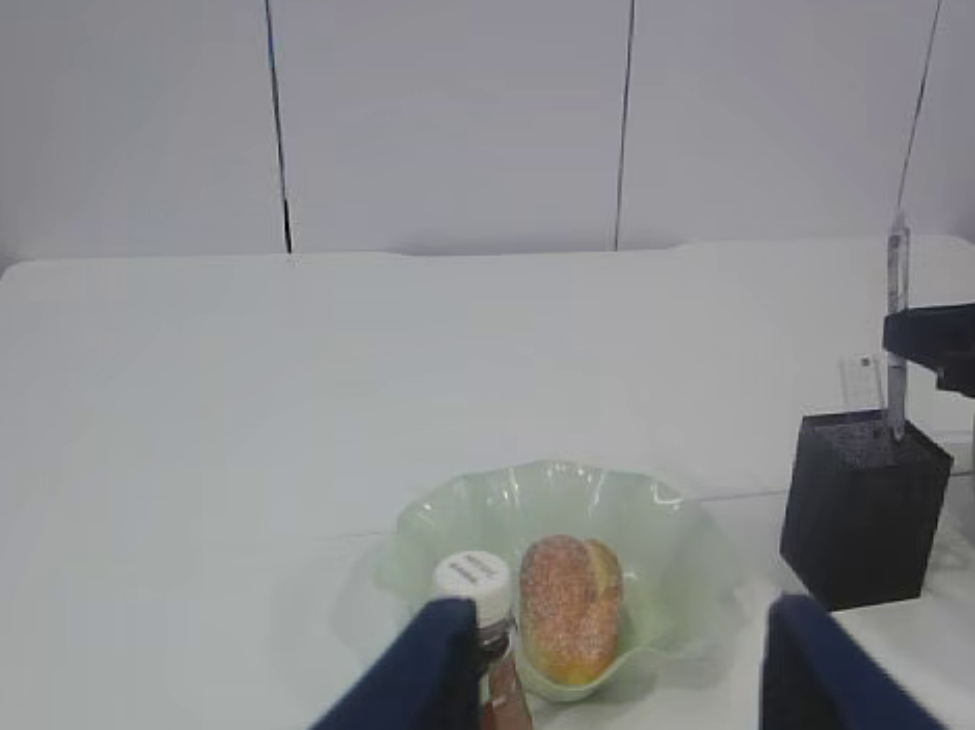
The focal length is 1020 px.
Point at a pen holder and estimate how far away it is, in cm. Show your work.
Location: (865, 487)
Edges: (848, 606), (881, 411)
Span in the image = √((881 − 848)² + (606 − 411)²) = 198 px
Physical span ≈ 13.1 cm
Depth = focal length × physical span / span in the image = 1020 × 13.1 / 198 = 67.5 cm
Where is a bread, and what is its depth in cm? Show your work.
Location: (570, 581)
Edges: (571, 537), (571, 685)
Span in the image = 685 − 537 = 148 px
Physical span ≈ 8.9 cm
Depth = focal length × physical span / span in the image = 1020 × 8.9 / 148 = 61.3 cm
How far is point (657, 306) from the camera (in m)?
1.150
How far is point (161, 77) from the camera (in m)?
1.090
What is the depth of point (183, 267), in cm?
116.9
